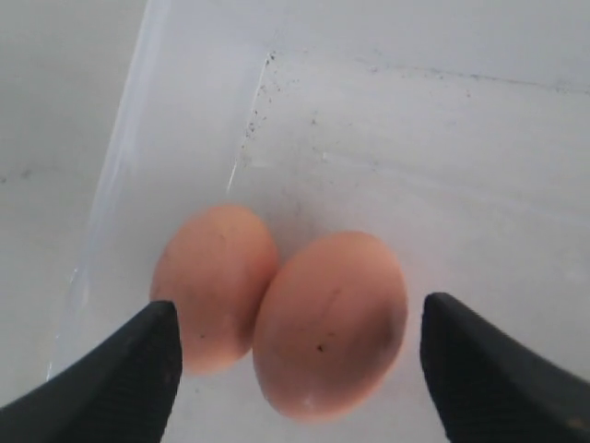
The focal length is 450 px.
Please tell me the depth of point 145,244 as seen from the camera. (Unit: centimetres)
20.1 centimetres.
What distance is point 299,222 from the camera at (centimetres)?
17.2 centimetres.
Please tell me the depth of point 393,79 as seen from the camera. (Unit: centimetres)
16.1 centimetres.
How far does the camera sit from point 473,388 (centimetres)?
9.0 centimetres.
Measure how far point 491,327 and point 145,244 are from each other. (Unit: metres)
0.150 metres.
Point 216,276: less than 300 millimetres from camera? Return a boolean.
True
